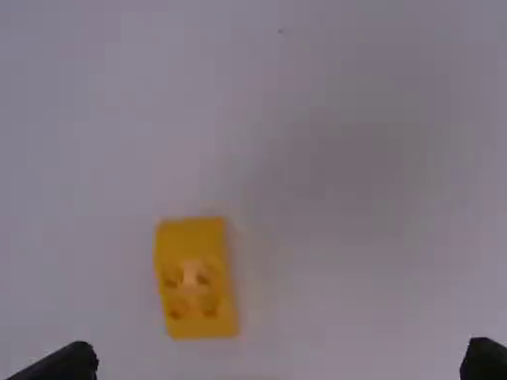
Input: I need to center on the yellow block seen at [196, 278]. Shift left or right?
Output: left
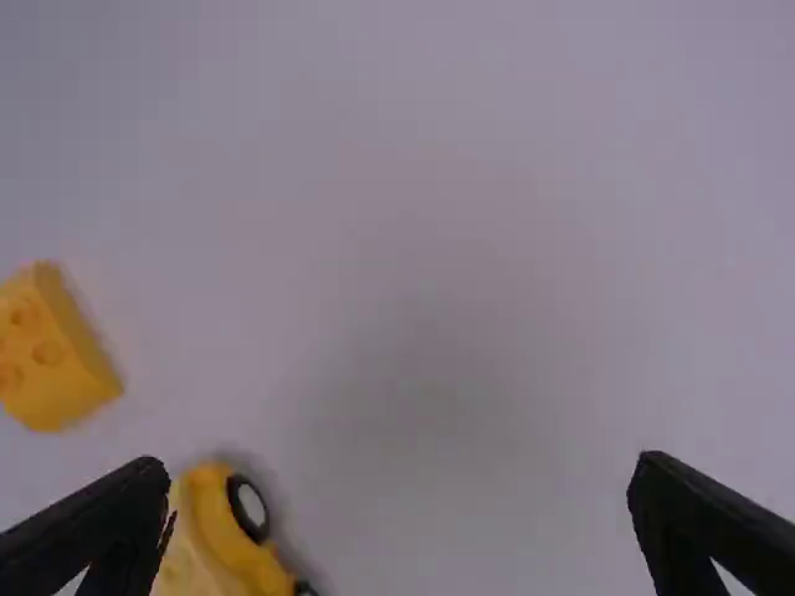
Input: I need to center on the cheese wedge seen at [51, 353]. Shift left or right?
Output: left
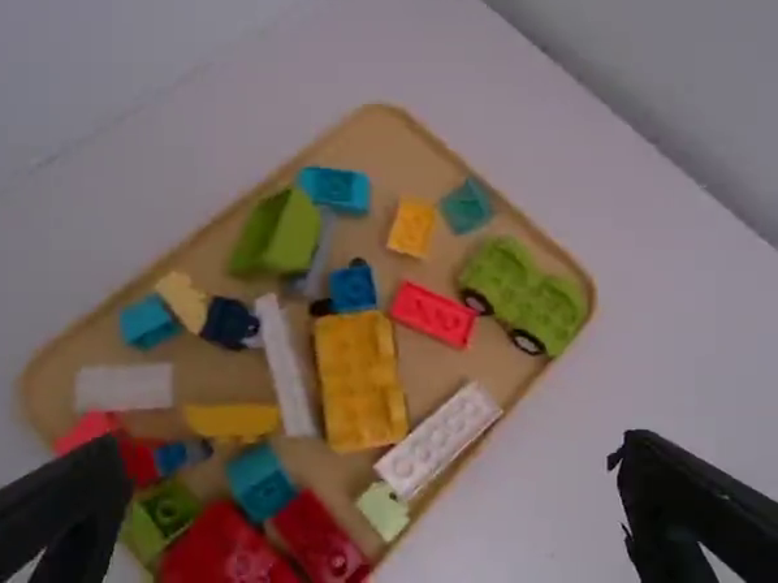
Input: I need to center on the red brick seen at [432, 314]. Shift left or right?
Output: right
